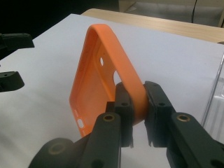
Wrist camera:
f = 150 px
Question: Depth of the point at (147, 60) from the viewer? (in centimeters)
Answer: Roughly 34.9 centimeters

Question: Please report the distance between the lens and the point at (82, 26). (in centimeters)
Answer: Roughly 52.9 centimeters

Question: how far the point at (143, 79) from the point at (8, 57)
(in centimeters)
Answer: Roughly 43.4 centimeters

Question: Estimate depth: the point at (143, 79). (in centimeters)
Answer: Roughly 31.5 centimeters

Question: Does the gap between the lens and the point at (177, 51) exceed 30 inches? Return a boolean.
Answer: False

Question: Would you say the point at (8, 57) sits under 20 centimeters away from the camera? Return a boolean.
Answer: False

